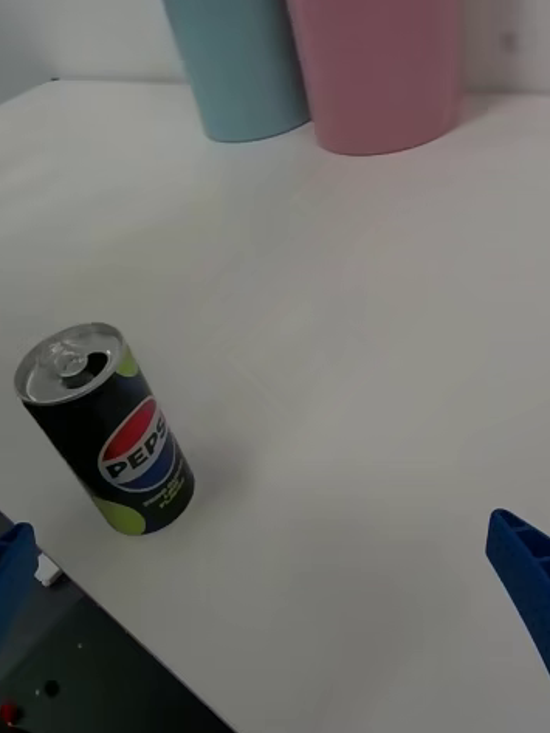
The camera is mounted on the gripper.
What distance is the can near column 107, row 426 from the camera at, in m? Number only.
0.262
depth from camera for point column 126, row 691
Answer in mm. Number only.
944
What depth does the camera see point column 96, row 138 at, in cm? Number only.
81.0
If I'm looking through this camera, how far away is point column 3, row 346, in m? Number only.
0.478
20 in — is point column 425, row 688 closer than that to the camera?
yes
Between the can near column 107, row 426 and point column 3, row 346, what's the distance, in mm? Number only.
263
